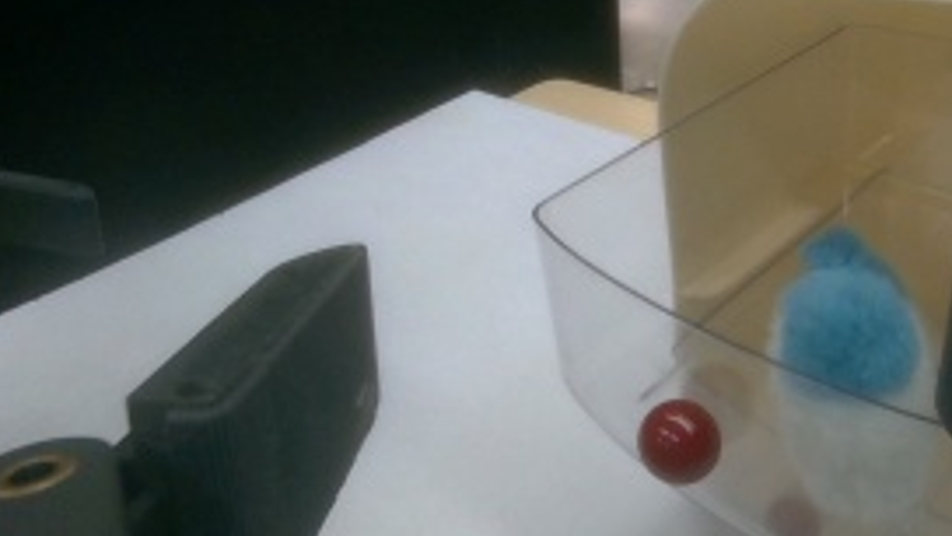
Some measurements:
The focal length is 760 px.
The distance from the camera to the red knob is 15.4 centimetres.
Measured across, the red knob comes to 1.6 centimetres.
